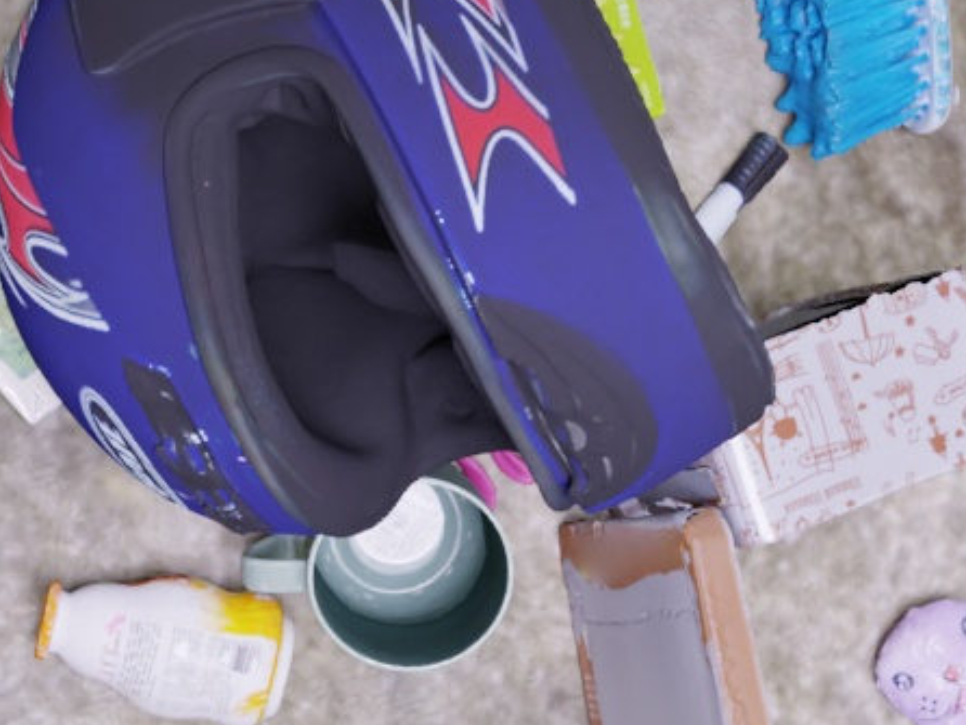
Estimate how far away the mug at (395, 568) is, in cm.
85.4
